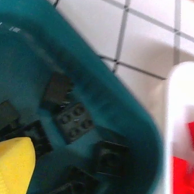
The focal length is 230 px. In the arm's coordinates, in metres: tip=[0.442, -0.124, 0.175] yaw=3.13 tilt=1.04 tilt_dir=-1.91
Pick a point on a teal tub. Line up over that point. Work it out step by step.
Teal tub: pixel (114, 100)
Where the gripper would land: (51, 170)
Error right in the picture ≈ 0.044 m
Error up in the picture ≈ 0.067 m
Picture right, in the arm's axes = (cos(yaw), sin(yaw)) = (cos(3.13), sin(3.13)) = (-1.000, 0.012)
Picture up, in the arm's axes = (-sin(yaw), cos(yaw)) = (-0.012, -1.000)
Move = error right × picture right + error up × picture up = 0.044 × (-1.000, 0.012) + 0.067 × (-0.012, -1.000) = (-0.045, -0.066) m
Target = tip + move = (0.442, -0.124) + (-0.045, -0.066) = (0.397, -0.190) m
Distance to move = √((-0.045)² + (-0.066)²) = 0.080 m
Lined up before the move (within 0.02 m)? 0.080 ≥ 0.02, so no
